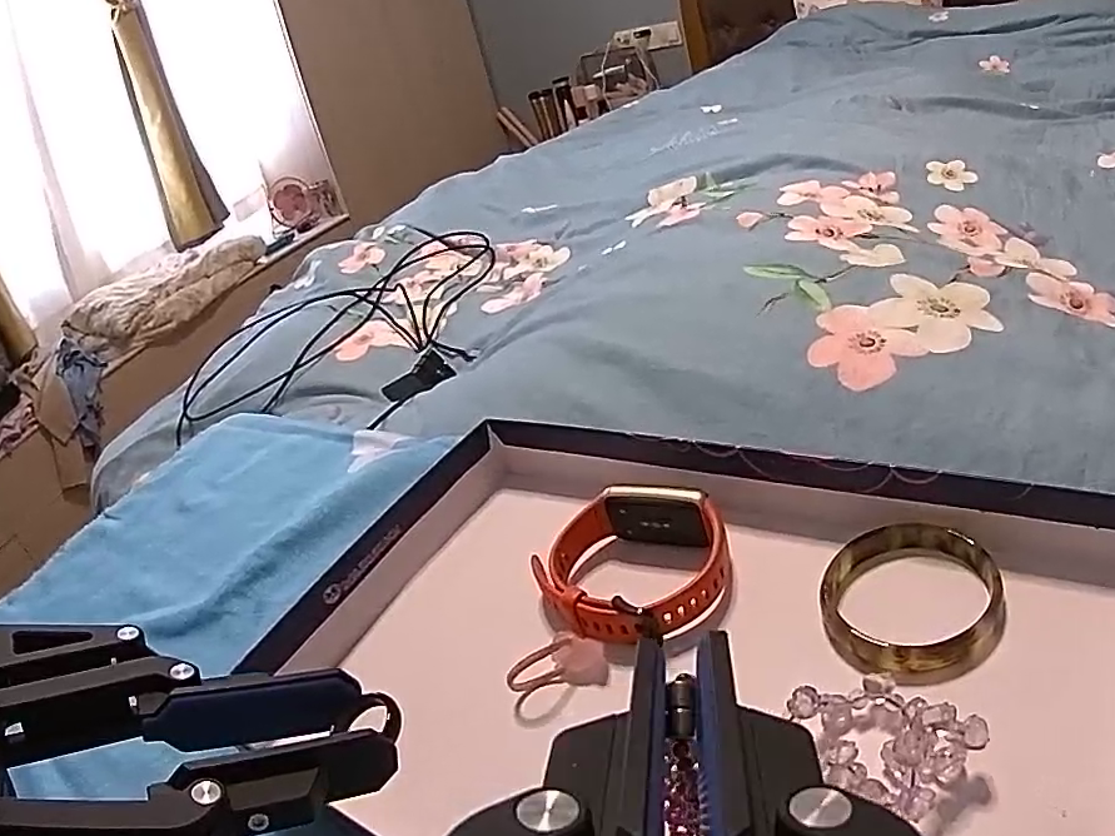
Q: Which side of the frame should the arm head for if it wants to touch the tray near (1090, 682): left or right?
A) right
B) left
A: A)
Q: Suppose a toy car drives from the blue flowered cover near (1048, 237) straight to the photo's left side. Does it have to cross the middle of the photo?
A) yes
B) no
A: A)
